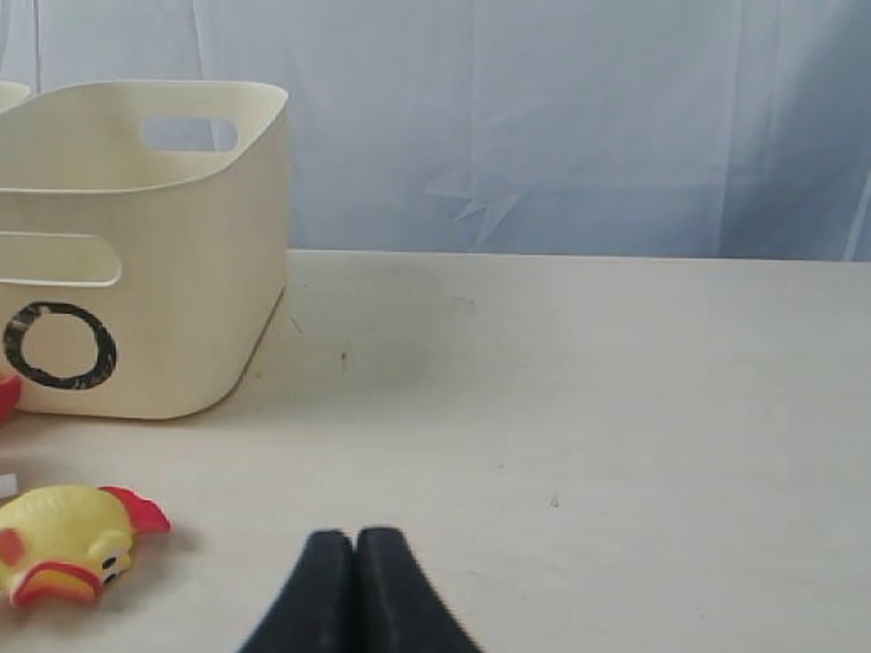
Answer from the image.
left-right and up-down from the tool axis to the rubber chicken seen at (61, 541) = left: 12.1 centimeters; down: 11.9 centimeters
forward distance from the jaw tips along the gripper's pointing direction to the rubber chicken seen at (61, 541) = 20.2 centimeters
